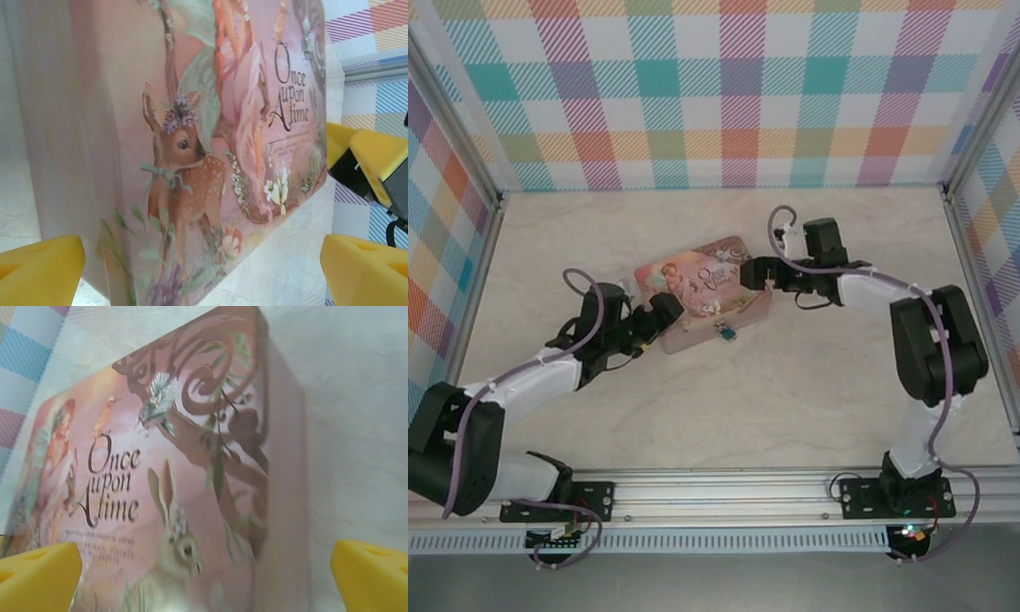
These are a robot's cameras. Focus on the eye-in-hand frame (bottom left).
Operator: Is it the spot at pixel (x=332, y=475) or the rabbit-painted lid near (x=172, y=485) that's closer to the camera?
Robot: rabbit-painted lid near (x=172, y=485)
Operator: Could you estimate how far the spot at pixel (x=123, y=465) is from the camera, in centimetres?
Robot: 14.4
Operator: i need the depth for the spot at pixel (x=340, y=537)
In centimetres, please.
Robot: 14.4
Operator: Which is farther out, the spot at pixel (x=220, y=404) or the spot at pixel (x=320, y=476)?
Robot: spot at pixel (x=320, y=476)
